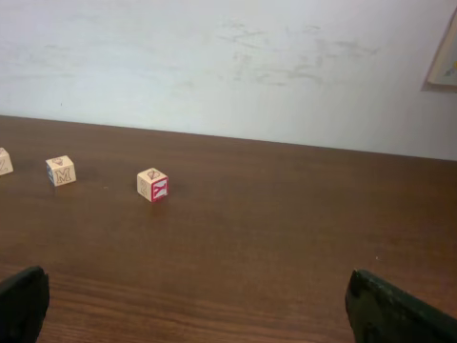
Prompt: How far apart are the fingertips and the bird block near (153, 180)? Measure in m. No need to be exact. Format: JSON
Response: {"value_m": 0.32}

